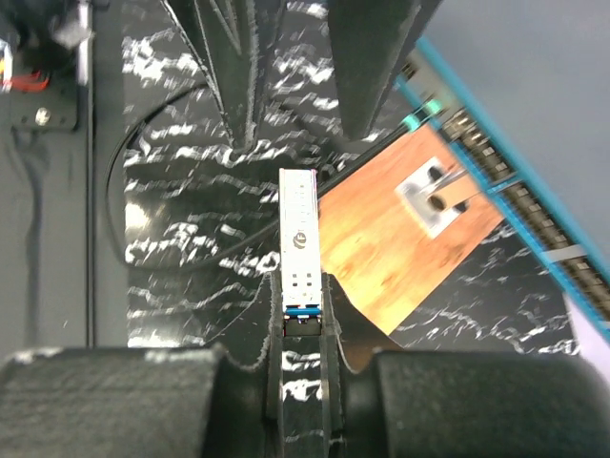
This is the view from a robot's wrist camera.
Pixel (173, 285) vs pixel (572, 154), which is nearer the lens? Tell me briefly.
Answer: Of pixel (173, 285) and pixel (572, 154), the one in front from the camera's view is pixel (572, 154).
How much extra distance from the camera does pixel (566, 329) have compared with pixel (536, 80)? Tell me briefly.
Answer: In this image, pixel (566, 329) is behind pixel (536, 80) by roughly 359 mm.
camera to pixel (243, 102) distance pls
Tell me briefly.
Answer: The estimated depth of pixel (243, 102) from the camera is 137 mm.
